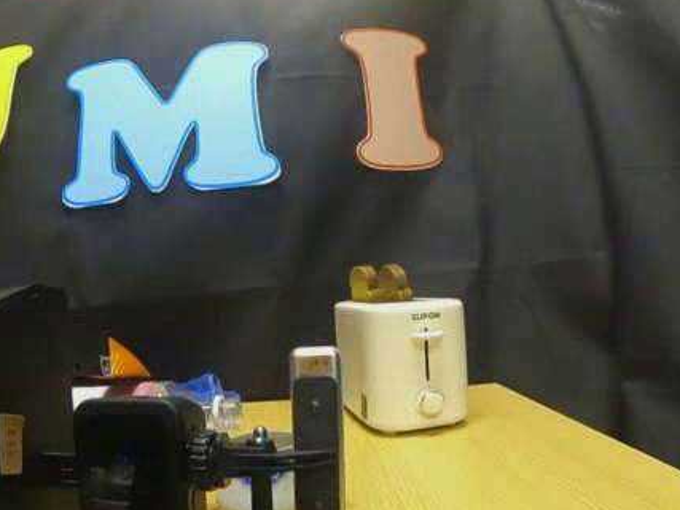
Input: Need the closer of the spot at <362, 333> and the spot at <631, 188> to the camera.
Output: spot at <362, 333>
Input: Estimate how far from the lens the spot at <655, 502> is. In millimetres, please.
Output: 274
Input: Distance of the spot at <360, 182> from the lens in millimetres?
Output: 837
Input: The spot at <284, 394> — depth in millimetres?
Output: 783
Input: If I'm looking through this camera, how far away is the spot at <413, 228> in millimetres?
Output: 842
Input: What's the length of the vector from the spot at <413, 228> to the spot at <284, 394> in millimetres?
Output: 376
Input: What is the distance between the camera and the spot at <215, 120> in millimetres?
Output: 807
